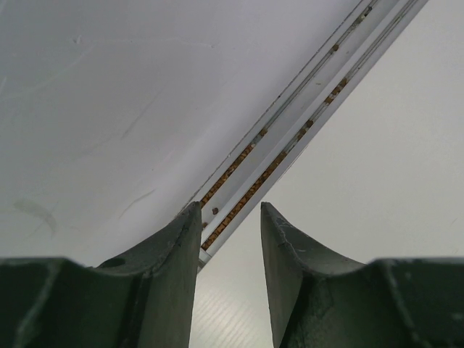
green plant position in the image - Can't see any green plant.
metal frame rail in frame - Yes.
